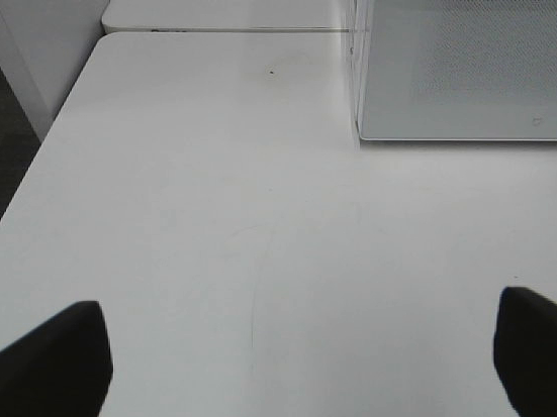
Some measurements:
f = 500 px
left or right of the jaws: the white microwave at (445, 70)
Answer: Confirmed: right.
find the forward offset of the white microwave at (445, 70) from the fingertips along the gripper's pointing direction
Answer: Roughly 37.5 cm.
